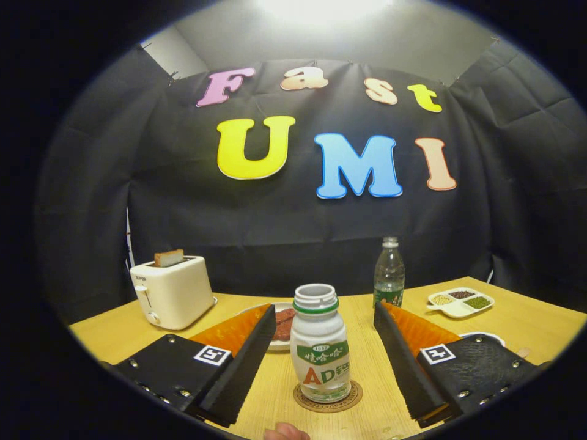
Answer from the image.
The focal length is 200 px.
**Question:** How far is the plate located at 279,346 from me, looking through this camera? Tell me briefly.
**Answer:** Roughly 28.7cm from the viewpoint.

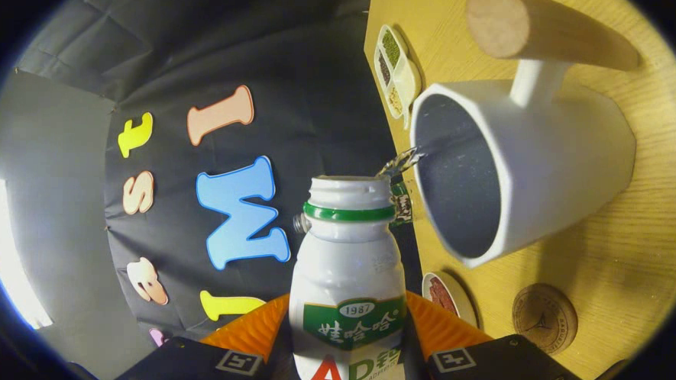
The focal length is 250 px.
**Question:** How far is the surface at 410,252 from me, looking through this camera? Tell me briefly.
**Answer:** Roughly 65.1cm from the viewpoint.

